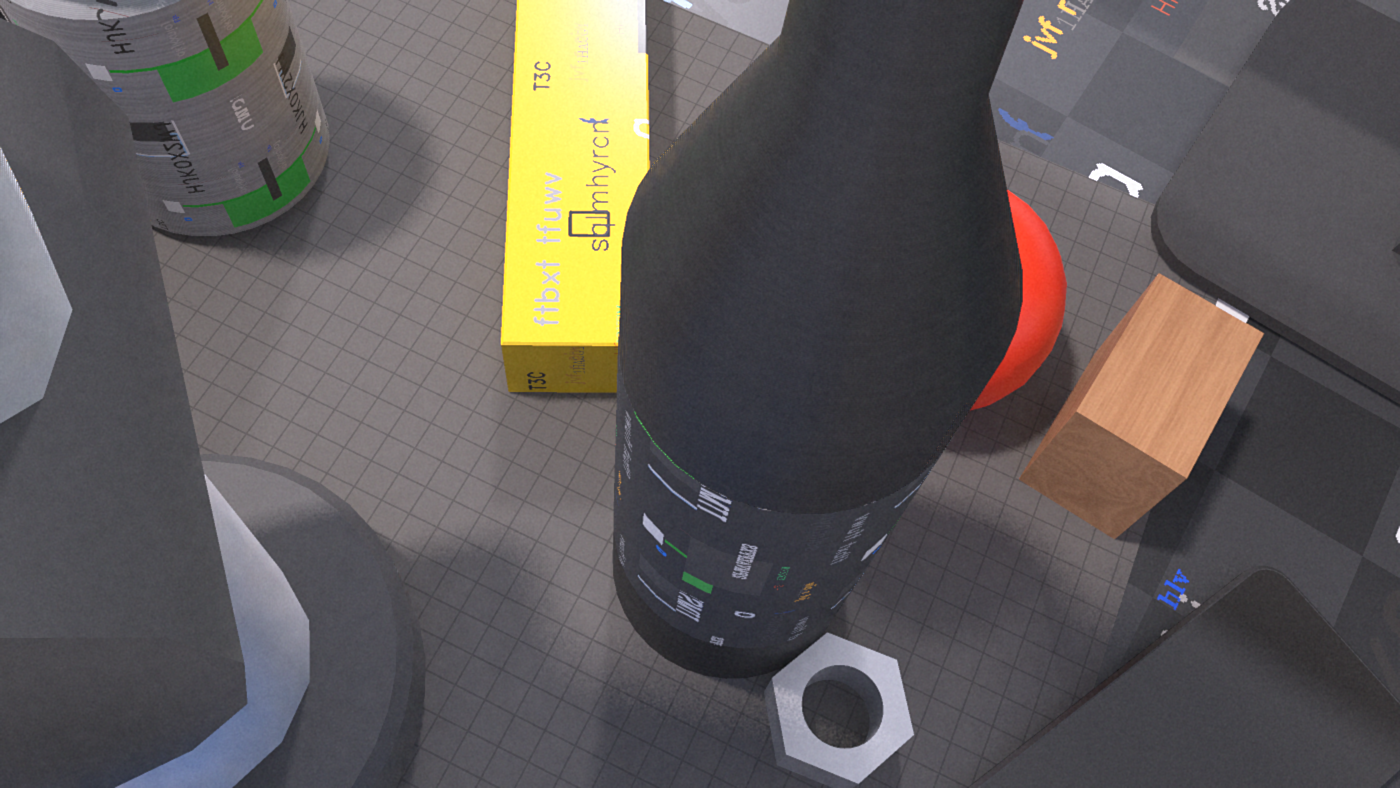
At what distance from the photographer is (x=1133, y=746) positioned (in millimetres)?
368

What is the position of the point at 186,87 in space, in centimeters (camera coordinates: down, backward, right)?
(-9.2, -35.9, -15.3)

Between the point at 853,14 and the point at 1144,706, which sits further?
the point at 1144,706

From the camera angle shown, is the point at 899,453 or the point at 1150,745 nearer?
the point at 899,453

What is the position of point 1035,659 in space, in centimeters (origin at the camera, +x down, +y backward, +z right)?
(8.5, -38.6, 10.8)

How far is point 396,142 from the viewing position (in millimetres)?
454

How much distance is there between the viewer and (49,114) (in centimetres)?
19.4

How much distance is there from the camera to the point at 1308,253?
451 millimetres

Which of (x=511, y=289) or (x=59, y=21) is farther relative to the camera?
(x=511, y=289)

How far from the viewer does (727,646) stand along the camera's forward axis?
340mm

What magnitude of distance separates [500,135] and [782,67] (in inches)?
11.96

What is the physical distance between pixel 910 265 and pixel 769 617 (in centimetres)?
14.9

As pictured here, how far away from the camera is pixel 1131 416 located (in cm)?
36.3

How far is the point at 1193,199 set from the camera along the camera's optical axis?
0.458 m

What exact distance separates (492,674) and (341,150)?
0.681 ft

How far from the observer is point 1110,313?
0.445 meters

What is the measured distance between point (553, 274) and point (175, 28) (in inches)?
5.14

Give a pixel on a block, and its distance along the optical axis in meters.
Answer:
[1142,408], 0.365 meters
